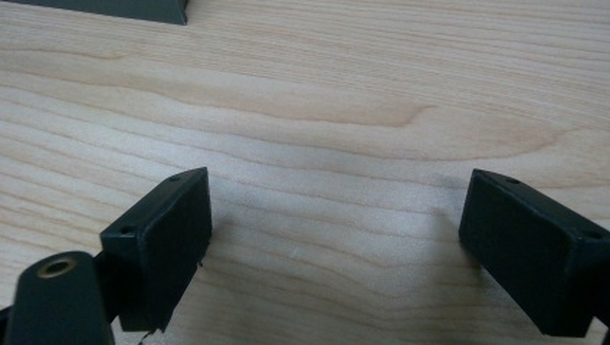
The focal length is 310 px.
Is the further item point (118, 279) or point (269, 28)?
point (269, 28)

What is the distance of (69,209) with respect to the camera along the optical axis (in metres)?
0.107

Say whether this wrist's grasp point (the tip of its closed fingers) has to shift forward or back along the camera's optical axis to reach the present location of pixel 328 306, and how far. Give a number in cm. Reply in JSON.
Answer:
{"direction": "back", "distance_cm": 1.9}

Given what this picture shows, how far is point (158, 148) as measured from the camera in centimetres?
11.8

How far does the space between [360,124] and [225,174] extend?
0.056 m

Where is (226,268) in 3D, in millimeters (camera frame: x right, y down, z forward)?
(-25, 30, 99)

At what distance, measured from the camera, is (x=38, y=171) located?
114 mm

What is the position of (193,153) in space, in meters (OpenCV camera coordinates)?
(-0.042, -0.007, 0.118)

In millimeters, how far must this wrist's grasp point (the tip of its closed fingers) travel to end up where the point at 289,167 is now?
17

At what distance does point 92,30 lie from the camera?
14.9cm

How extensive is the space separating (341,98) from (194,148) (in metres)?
0.062

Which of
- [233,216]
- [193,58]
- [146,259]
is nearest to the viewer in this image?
[146,259]

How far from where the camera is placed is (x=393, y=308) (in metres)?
0.093

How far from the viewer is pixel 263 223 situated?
105mm

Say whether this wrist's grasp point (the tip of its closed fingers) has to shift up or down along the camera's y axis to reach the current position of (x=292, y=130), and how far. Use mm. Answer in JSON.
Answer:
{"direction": "up", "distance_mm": 23}

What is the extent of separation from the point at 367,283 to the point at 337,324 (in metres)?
0.015

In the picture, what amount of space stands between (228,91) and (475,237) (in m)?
0.106

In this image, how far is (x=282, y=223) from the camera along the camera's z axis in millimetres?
105

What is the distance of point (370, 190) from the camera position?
0.111 metres

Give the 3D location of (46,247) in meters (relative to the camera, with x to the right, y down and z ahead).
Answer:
(-0.084, 0.025, 0.101)

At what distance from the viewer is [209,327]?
9.1 cm

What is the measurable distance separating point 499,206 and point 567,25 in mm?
136

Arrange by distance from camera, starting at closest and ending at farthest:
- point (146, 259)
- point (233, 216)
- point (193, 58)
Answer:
point (146, 259) < point (233, 216) < point (193, 58)

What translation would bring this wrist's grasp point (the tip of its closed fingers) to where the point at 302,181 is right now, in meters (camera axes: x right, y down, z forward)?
(-0.009, -0.003, 0.000)

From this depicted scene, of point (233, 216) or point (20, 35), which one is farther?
point (20, 35)

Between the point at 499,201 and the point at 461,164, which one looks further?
the point at 461,164

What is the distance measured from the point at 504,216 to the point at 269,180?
0.236ft
